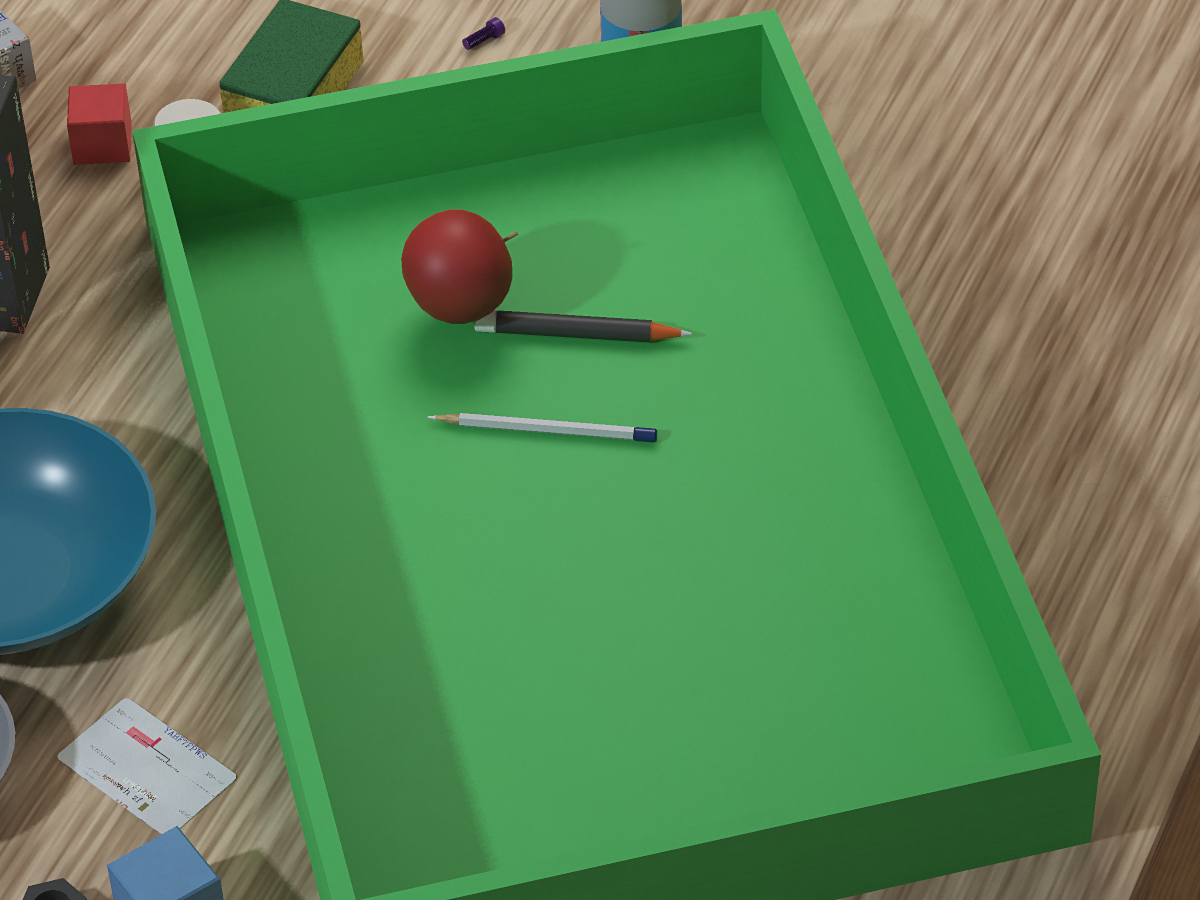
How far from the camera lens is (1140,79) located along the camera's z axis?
2.460m

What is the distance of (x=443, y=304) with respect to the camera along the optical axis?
2270 millimetres

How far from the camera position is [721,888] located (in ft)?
6.581

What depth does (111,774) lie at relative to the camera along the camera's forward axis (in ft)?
6.905

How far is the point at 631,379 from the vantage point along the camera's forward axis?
229.0 centimetres

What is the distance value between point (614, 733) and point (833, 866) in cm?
16.0

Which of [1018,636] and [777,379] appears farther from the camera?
[777,379]

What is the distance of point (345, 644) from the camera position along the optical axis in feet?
7.085

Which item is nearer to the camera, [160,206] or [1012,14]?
[160,206]

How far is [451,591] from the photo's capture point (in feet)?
7.164

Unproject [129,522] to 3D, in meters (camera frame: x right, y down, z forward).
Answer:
(-0.264, 0.041, 2.198)

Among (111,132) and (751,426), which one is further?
(111,132)

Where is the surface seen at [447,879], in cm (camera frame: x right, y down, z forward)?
(-8.0, 22.5, 205.0)

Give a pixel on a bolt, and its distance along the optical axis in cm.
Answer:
(485, 33), 249.0 cm

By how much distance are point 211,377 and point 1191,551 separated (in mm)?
559

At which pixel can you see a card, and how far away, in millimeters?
(146,767), 2107 millimeters

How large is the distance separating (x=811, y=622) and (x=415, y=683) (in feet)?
0.727

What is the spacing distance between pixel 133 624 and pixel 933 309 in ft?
1.691

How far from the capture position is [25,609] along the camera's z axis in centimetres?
218.0
